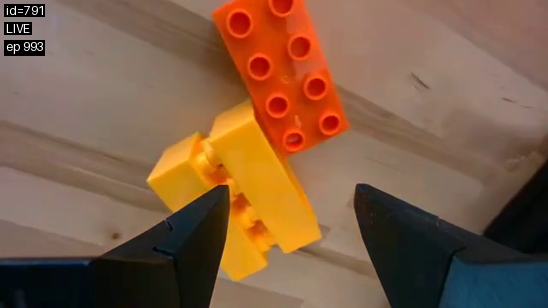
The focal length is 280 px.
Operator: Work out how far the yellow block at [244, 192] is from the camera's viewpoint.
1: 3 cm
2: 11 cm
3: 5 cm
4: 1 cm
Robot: 2
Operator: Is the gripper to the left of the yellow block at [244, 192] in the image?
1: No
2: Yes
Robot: 1
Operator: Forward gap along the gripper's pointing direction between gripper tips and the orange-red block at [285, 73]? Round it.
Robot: 1 cm
